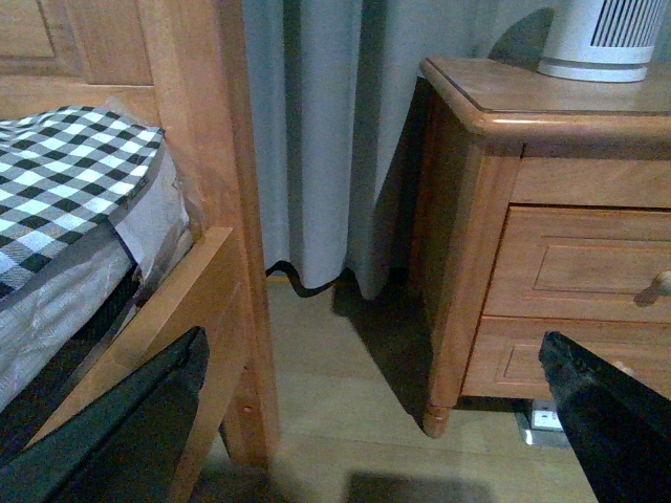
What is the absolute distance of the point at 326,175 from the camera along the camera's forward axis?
777mm

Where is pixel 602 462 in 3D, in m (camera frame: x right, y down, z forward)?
(0.052, 0.040, 0.080)

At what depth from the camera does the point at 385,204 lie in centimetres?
80.1

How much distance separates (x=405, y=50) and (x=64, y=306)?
1.986ft

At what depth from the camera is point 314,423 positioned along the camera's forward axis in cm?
66.7

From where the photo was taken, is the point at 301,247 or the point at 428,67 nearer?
the point at 428,67

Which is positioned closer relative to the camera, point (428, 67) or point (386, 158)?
point (428, 67)

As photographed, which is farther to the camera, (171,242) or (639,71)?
(639,71)

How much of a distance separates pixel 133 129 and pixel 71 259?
134 mm

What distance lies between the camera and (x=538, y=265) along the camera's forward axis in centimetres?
43.7

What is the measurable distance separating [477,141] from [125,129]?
12.01 inches

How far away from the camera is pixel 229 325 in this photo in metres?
0.387

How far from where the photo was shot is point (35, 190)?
0.237 metres

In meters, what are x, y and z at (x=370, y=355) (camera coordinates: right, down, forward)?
(0.067, 0.186, 0.792)

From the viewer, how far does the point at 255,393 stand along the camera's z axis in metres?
0.500

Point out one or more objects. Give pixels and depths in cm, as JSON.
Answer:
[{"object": "nightstand", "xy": [493, 114], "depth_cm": 35.7}, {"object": "checked mattress", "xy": [63, 169], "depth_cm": 26.0}]

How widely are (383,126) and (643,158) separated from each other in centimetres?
42.2

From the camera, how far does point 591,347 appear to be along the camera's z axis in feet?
1.599
